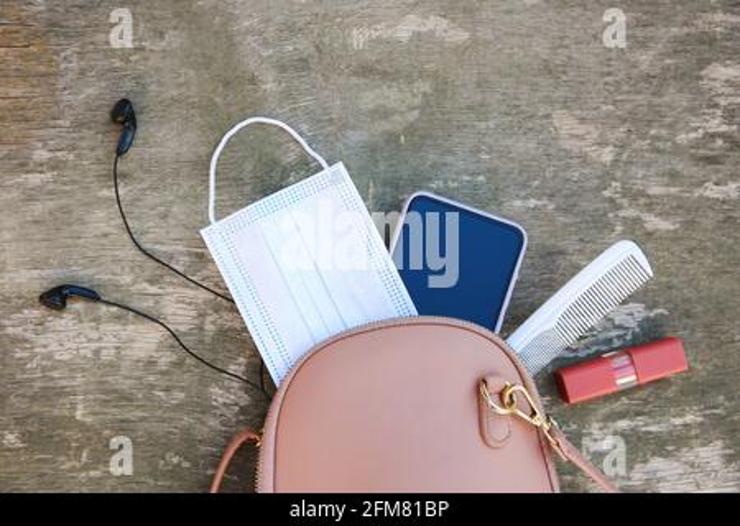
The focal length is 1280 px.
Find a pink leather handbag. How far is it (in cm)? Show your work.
Pixel: (408, 418)
Edges: (234, 438), (550, 418)
Span in the image = sqrt((550 - 234)^2 + (438 - 418)^2) = 317 px
Physical span ≈ 17.4 cm
Distance from the camera = focal length * physical span / span in the image = 1280 * 17.4 / 317 = 70.3 cm
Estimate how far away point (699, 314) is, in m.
0.782
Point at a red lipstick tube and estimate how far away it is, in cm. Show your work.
Pixel: (622, 370)
Edges: (559, 388), (683, 352)
Span in the image = sqrt((683 - 559)^2 + (388 - 352)^2) = 129 px
Physical span ≈ 7.7 cm
Distance from the camera = focal length * physical span / span in the image = 1280 * 7.7 / 129 = 76.4 cm
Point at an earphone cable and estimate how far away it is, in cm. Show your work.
Pixel: (168, 265)
Edges: (114, 158), (267, 395)
Span in the image = sqrt((267 - 114)^2 + (395 - 158)^2) = 282 px
Physical span ≈ 17.0 cm
Distance from the camera = focal length * physical span / span in the image = 1280 * 17.0 / 282 = 77.2 cm
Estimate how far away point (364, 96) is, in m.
0.783
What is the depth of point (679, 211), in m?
0.786
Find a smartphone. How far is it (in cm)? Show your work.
Pixel: (457, 258)
Edges: (402, 212), (507, 301)
Span in the image = sqrt((507 - 402)^2 + (301 - 212)^2) = 138 px
Physical span ≈ 8.2 cm
Distance from the camera = focal length * physical span / span in the image = 1280 * 8.2 / 138 = 76.1 cm
